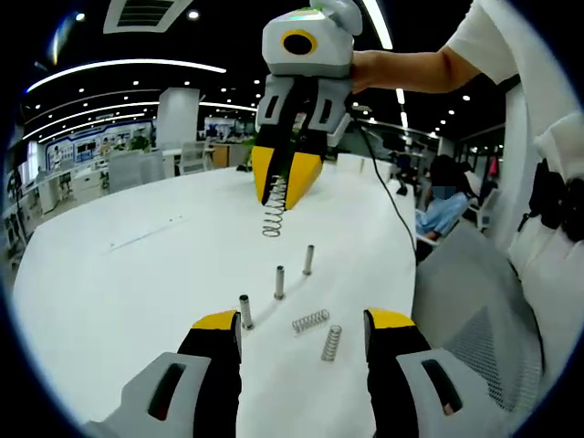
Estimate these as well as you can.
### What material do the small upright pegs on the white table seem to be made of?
Shiny metal

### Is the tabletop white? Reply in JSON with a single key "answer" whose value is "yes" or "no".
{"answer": "yes"}

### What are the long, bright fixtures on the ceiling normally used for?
Lighting the room

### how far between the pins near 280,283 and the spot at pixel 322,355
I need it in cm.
around 12.1 cm

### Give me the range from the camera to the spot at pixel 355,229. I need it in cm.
around 55.3 cm

